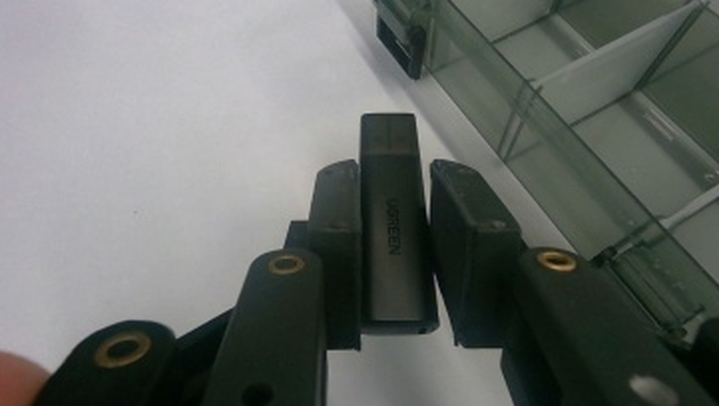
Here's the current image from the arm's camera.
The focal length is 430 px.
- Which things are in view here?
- A black gripper, a dark UGREEN device, a clear compartment box, a white surface and a bit of what looks like a fingertip.
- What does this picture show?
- A close-up view of a two-jaw gripper around a small dark device on a white surface, with a clear divided container to the right.
- Say the depth of the small black block located at x=393, y=229.
- roughly 10.2 centimeters
- How far into the scene is the point at x=62, y=281, counting from the camera?
- roughly 14.9 centimeters
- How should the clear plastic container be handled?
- Hold it level by its outer sides and avoid squeezing or dropping it, since the plastic could crack.
